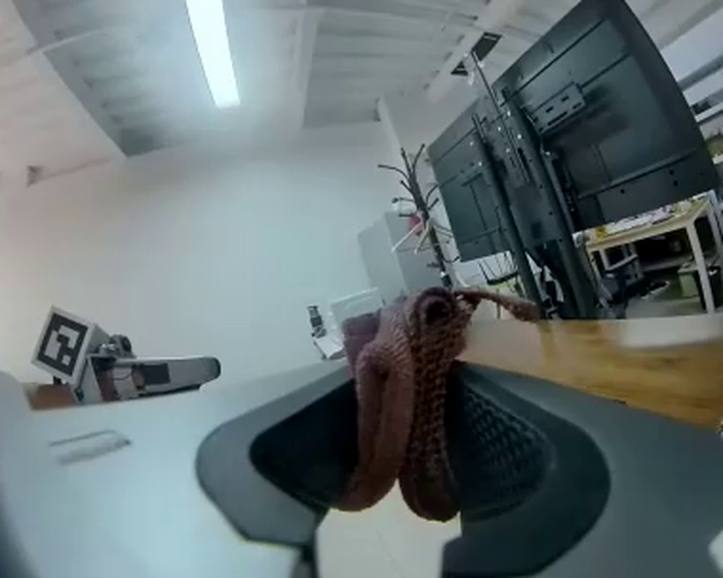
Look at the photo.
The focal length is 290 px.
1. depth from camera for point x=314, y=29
Roughly 1.437 m.
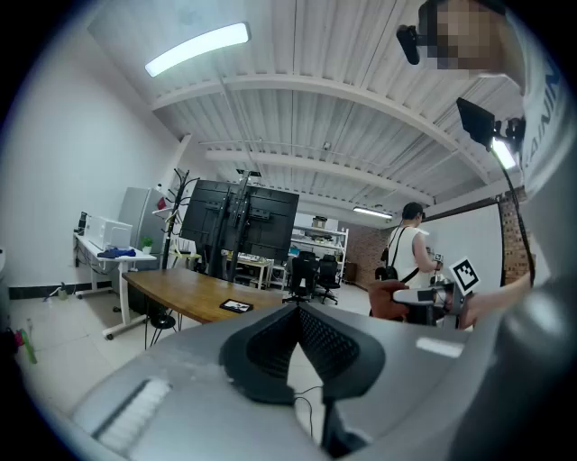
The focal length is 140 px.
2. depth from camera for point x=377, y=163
Roughly 2.173 m.
